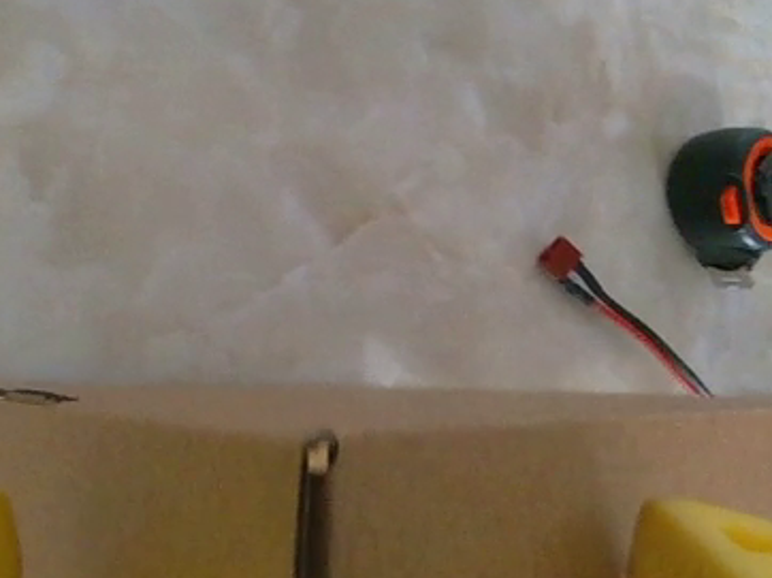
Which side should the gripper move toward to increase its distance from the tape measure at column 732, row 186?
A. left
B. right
A

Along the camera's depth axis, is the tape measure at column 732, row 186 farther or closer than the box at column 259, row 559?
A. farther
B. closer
A

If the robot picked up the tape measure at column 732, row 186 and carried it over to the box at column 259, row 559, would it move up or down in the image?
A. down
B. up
A

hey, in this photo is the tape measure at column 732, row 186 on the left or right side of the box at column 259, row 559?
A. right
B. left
A

